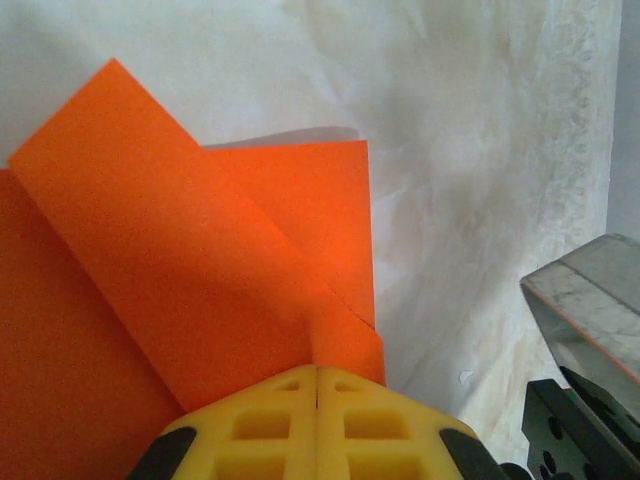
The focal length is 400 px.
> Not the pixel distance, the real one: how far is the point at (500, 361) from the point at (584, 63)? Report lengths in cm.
Estimated: 26 centimeters.
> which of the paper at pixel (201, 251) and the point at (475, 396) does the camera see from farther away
I think the point at (475, 396).
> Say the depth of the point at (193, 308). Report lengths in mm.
The point at (193, 308) sits about 67 millimeters away.
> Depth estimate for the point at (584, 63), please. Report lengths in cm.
31 centimeters or so.
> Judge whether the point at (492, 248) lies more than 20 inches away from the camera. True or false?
False.
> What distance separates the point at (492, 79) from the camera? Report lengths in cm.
About 17 centimeters from the camera.
